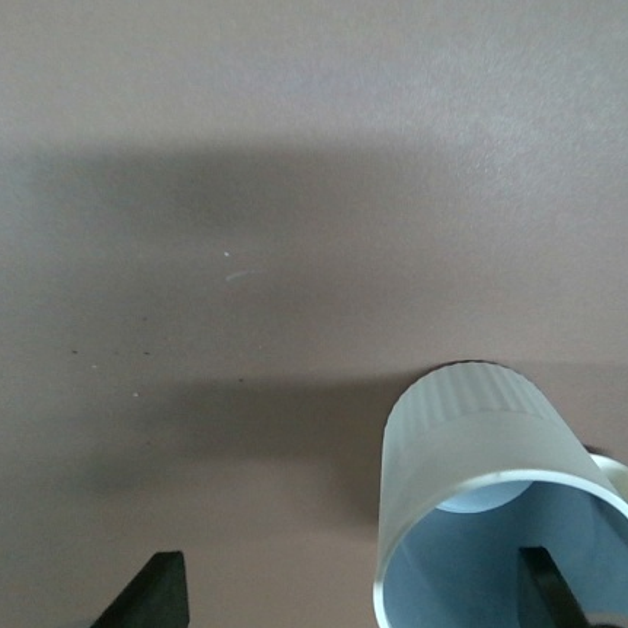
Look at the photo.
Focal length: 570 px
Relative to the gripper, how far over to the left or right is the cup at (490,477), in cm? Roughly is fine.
4 to the right
